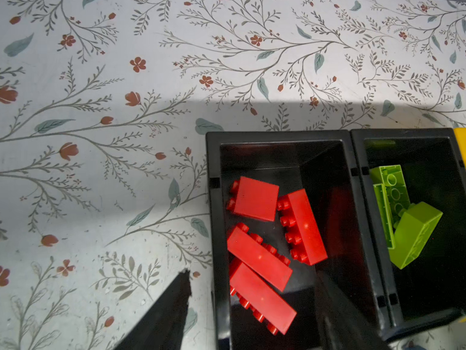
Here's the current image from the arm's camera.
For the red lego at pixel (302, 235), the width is 34 millimetres.
